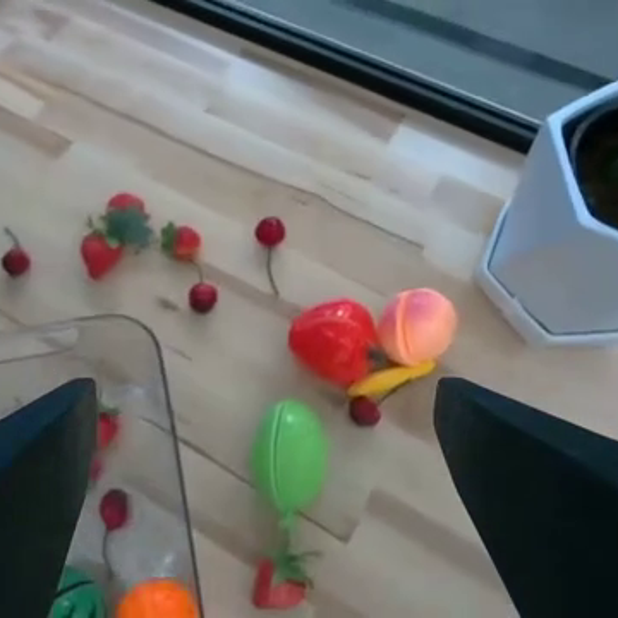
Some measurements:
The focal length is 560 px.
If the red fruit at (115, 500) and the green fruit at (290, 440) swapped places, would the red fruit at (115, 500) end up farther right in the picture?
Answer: yes
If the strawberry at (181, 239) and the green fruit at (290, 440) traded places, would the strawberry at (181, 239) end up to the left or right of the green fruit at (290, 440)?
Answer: right
